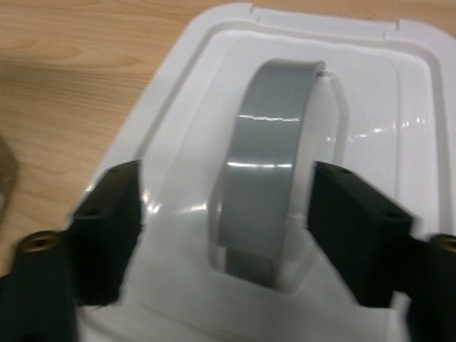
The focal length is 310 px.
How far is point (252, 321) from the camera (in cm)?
12.3
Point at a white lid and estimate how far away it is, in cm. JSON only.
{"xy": [406, 107], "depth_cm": 17.1}
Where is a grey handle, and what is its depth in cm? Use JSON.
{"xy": [267, 156], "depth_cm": 12.0}
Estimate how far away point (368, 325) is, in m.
0.115
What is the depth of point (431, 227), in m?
0.135
